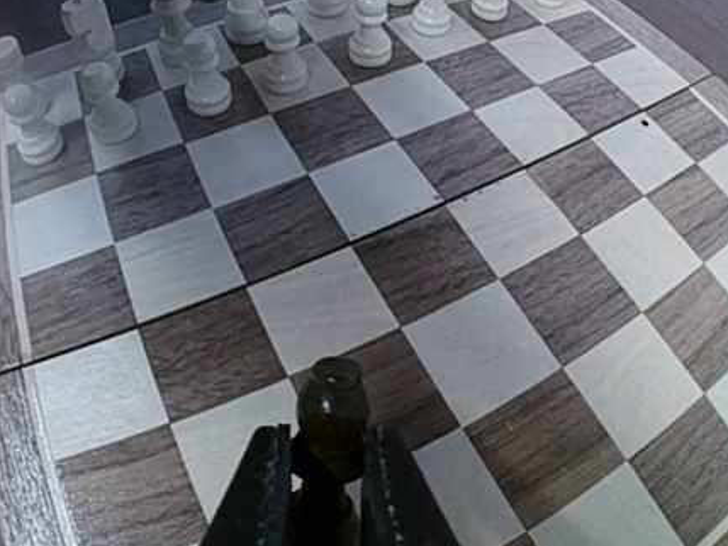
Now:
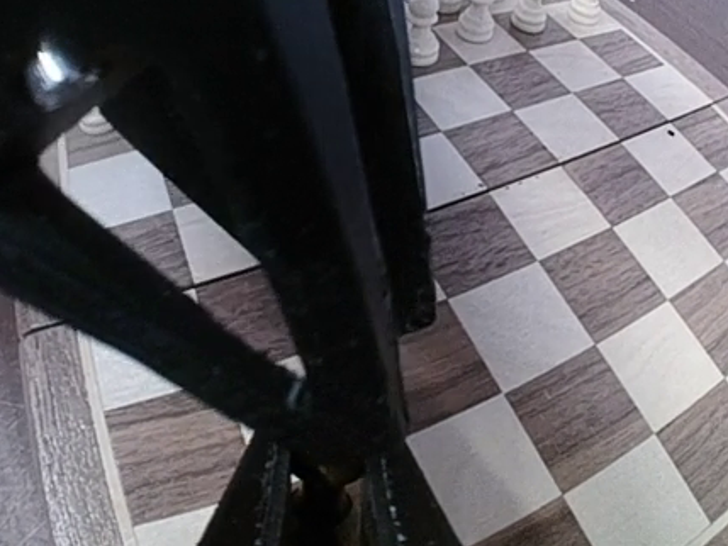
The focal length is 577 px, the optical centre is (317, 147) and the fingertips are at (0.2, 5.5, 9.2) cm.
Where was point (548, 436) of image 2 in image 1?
[511, 471]
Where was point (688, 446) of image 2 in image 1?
[664, 471]
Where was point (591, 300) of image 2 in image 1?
[558, 319]
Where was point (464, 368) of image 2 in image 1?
[419, 403]
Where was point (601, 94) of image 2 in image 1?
[568, 84]
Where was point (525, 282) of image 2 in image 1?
[485, 303]
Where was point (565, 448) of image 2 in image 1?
[529, 482]
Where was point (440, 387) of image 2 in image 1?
[393, 425]
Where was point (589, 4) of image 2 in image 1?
out of view
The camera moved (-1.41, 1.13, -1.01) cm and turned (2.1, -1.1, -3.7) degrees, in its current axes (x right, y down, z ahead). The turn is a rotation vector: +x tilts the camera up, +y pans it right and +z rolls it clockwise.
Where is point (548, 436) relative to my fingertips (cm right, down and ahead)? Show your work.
In image 1: (511, 471)
Lens distortion: too large to triangulate
Estimated depth ≈ 11.8 cm
Right of the camera ≈ 5.5 cm
Down from the camera ≈ 6.9 cm
From the fingertips = (right, down, depth) − fingertips = (5.5, 6.9, 11.8) − (0.2, 5.5, 9.2) = (5.3, 1.4, 2.6) cm
Between the fingers? no
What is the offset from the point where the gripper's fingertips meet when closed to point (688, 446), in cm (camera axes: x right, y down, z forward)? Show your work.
In image 1: (664, 471)
Lens distortion: too large to triangulate
Estimated depth ≈ 11.2 cm
Right of the camera ≈ 9.5 cm
Down from the camera ≈ 7.6 cm
From the fingertips = (right, down, depth) − fingertips = (9.5, 7.6, 11.2) − (0.2, 5.5, 9.2) = (9.3, 2.1, 2.0) cm
Between the fingers? no
